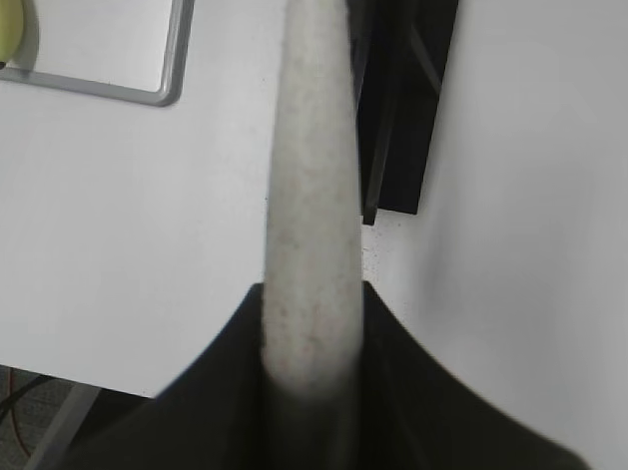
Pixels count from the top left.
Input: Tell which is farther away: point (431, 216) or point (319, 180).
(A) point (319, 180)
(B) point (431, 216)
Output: (B)
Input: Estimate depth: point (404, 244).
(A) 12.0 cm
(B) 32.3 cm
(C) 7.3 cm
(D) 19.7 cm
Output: (B)
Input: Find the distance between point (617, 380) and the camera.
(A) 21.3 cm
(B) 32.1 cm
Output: (B)
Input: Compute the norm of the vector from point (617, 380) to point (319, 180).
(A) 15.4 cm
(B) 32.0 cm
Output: (B)
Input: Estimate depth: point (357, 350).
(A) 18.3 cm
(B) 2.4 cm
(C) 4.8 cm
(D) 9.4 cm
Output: (D)
